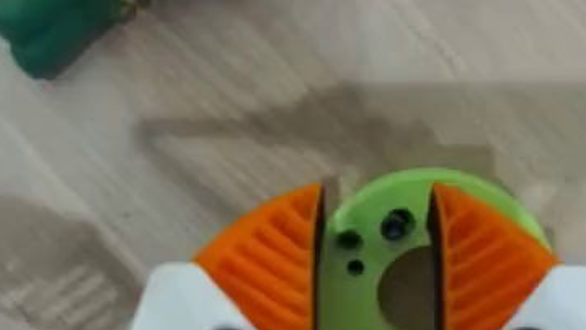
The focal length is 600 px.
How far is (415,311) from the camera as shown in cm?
20.1

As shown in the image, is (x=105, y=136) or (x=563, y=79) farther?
(x=105, y=136)

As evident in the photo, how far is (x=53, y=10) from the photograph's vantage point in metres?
0.209

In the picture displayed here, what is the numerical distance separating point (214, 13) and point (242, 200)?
0.224ft

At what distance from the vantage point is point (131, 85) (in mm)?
229

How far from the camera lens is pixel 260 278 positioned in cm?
16.7

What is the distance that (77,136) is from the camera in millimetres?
232

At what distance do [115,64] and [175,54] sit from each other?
2.3 centimetres

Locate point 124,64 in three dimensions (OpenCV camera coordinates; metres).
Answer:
(-0.060, -0.036, 0.229)

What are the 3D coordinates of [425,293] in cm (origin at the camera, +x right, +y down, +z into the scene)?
(4.6, 4.4, 20.1)

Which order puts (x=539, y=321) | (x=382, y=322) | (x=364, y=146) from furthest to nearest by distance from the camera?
(x=364, y=146) → (x=382, y=322) → (x=539, y=321)

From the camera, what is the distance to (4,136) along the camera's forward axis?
23.6cm

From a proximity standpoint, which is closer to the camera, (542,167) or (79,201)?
(542,167)

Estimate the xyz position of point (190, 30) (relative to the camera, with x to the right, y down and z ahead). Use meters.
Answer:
(-0.036, -0.049, 0.225)

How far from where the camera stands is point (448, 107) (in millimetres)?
213

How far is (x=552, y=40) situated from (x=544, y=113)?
0.026 metres

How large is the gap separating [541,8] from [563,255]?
0.296ft

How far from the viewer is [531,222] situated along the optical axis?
201 mm

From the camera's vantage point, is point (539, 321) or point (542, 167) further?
point (542, 167)

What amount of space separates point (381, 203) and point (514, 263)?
5.1cm

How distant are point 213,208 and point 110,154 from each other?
0.140 feet

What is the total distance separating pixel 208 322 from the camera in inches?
5.86

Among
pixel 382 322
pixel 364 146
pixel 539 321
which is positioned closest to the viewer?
pixel 539 321
